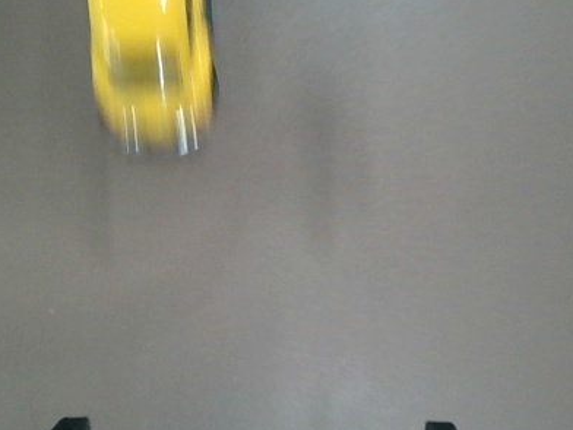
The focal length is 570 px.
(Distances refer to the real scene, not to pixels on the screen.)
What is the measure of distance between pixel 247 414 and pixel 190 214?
93 mm

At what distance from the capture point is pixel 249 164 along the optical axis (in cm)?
24.1

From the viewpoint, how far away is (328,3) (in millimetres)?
237

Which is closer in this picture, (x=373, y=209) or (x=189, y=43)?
(x=189, y=43)

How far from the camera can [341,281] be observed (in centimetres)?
24.7

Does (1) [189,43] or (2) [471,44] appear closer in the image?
(1) [189,43]

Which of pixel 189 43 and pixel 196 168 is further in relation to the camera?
pixel 196 168

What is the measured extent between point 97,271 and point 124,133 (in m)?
0.060

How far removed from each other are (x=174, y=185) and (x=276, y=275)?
58 millimetres

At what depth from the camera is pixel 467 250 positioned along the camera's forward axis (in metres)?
0.248

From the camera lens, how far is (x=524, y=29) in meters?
0.241

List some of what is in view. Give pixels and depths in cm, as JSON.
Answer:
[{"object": "car", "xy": [145, 5], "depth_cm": 16.7}]

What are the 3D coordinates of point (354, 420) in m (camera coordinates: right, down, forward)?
(0.031, 0.093, 0.253)

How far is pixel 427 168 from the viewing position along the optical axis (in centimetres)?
24.4

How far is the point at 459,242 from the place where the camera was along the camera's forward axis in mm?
248

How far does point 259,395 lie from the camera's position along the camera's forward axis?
250 millimetres

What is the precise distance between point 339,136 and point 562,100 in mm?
99

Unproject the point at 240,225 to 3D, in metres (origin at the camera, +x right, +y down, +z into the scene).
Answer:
(-0.020, 0.005, 0.244)
